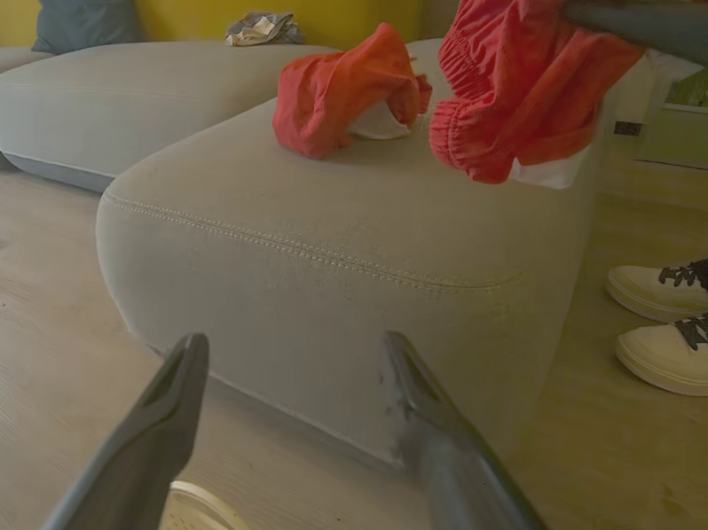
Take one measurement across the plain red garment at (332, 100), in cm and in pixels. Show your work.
Physical size ≈ 15.8 cm
Edges: (273, 125), (411, 68)
Apparent size = √((411 - 273)² + (125 - 68)²) = 149 px
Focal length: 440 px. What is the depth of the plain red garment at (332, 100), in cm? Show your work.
Depth = focal length · physical size / apparent size = 440 · 15.8 / 149 = 46.7 cm
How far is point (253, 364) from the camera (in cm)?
51.6
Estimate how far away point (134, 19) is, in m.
1.47
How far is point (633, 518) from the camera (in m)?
0.52
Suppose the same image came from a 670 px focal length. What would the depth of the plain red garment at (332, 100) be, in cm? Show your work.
Depth = focal length · physical size / apparent size = 670 · 15.8 / 149 = 71.0 cm
